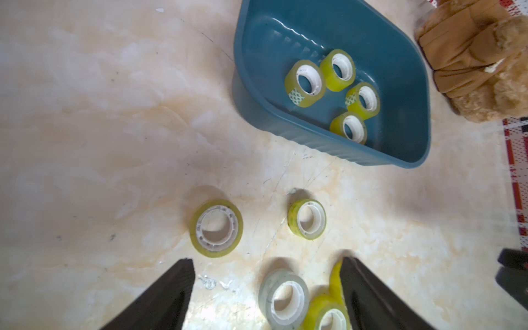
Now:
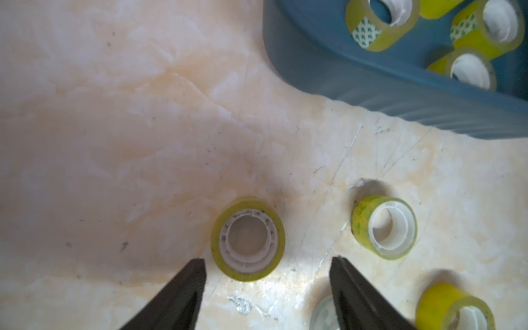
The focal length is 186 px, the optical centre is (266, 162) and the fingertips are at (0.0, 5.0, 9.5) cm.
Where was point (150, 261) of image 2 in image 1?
[134, 249]
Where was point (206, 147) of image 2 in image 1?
[186, 162]
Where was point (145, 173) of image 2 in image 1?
[135, 179]
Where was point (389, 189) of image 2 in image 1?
[312, 195]
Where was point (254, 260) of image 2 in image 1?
[220, 243]
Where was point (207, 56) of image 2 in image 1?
[190, 97]
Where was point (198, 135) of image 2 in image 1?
[180, 153]
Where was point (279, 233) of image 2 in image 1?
[239, 224]
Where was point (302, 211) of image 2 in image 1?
[255, 210]
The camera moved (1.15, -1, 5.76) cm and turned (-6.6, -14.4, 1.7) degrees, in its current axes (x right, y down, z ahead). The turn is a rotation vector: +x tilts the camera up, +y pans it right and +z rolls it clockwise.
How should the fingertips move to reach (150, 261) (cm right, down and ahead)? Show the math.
Match in image 1: (134, 249)
Lens distortion: small
With the camera's turn undone = (134, 249) rotated by (6.6, 14.4, -1.7) degrees = (200, 218)
Disparity in x = 200 − 150 = 50 px
Pixels from centre = 200 − 266 = -66 px
Depth = (focal length × move right − pixels from centre × move ahead) / disparity = (186 × 1.15 − (-66) × 5.76) / 50 = (213.9 − (-380.16)) / 50 = 594.06 / 50 = 11.9 cm
Right of the camera ≈ -7.4 cm
Down from the camera ≈ 5.9 cm
Offset = (right, down, depth) − fingertips = (-7.4, 5.9, 11.9) − (0.0, 5.0, 9.5) = (-7.4, 0.9, 2.4) cm
Between the fingers? no
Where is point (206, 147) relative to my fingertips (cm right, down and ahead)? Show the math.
Match in image 1: (186, 162)
Lens distortion: small
With the camera's turn undone = (186, 162) rotated by (6.6, 14.4, -1.7) degrees = (236, 143)
Disparity in x = 236 − 206 = 30 px
Pixels from centre = 236 − 266 = -30 px
Depth = (focal length × move right − pixels from centre × move ahead) / disparity = (186 × 1.15 − (-30) × 5.76) / 30 = (213.9 − (-172.8)) / 30 = 386.7 / 30 = 12.9 cm
Right of the camera = (x − centre x) × depth / focal length = (206 − 266) × 12.9 / 186 = -4.2 cm
Down from the camera = (y − centre y) × depth / focal length = (147 − 162) × 12.9 / 186 = -1.0 cm
Offset = (right, down, depth) − fingertips = (-4.2, -1.0, 12.9) − (0.0, 5.0, 9.5) = (-4.2, -6.0, 3.4) cm
Between the fingers? no
